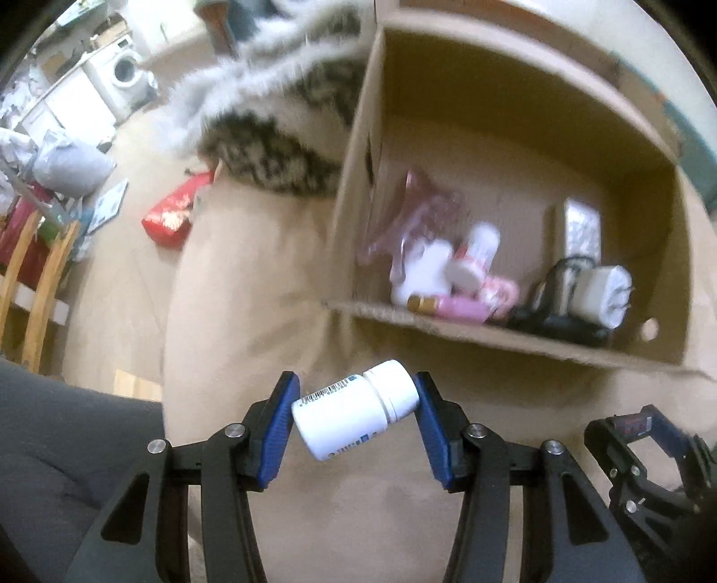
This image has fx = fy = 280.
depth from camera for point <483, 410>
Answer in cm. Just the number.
18.1
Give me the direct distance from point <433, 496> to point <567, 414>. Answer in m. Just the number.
0.136
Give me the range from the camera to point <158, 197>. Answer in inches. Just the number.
34.6
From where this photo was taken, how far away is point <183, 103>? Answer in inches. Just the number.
8.7
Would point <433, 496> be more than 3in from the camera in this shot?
Yes
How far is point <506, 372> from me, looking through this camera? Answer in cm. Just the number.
19.0
